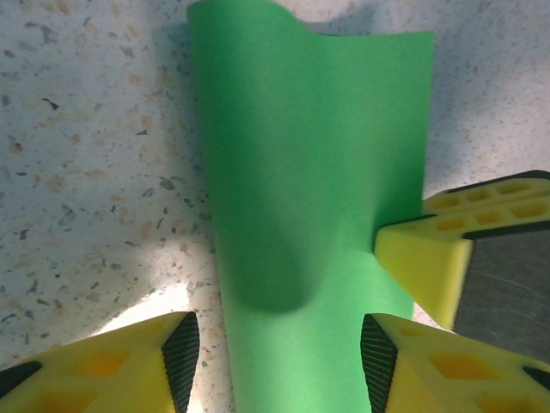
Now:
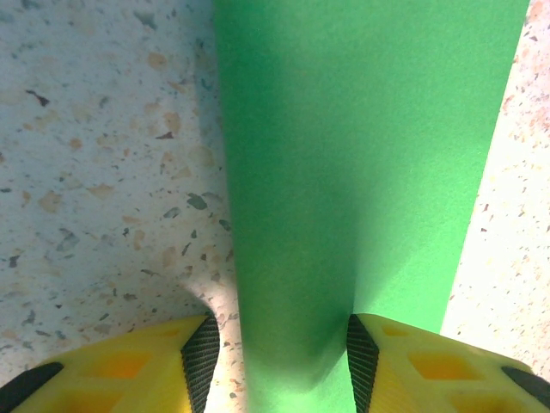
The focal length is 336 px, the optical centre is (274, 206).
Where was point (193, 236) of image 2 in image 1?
[165, 212]
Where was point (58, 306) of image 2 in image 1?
[57, 276]
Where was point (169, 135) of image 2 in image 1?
[145, 132]
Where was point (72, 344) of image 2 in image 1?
[67, 313]
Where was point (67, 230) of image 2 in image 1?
[67, 207]
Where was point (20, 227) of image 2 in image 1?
[30, 205]
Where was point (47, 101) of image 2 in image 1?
[57, 106]
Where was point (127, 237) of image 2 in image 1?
[114, 213]
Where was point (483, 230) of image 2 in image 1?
hidden
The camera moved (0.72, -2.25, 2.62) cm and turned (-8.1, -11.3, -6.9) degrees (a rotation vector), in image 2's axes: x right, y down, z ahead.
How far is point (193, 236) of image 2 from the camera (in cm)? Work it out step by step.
Match in image 1: (165, 212)
Lens distortion: small
Without the rotation = (165, 212) rotated by (8.1, 11.3, 6.9) degrees = (237, 156)
Shift in y = 156 − 236 = -80 px
Pixels from centre = 156 − 206 = -50 px
Depth = (focal length × move down − pixels from centre × move ahead) ÷ shift = (336 × (-2.25) − (-50) × 2.62) ÷ (-80) = (-756 − (-131)) ÷ (-80) = -625 ÷ (-80) = 7.8 cm
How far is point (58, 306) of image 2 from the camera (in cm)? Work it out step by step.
Match in image 1: (57, 276)
Lens distortion: small
Without the rotation = (57, 276) rotated by (8.1, 11.3, 6.9) degrees = (140, 203)
Shift in y = 203 − 306 = -103 px
Pixels from centre = 203 − 206 = -3 px
Depth = (focal length × move down − pixels from centre × move ahead) ÷ shift = (336 × (-2.25) − (-3) × 2.62) ÷ (-103) = (-756 − (-7.86)) ÷ (-103) = -748.14 ÷ (-103) = 7.3 cm
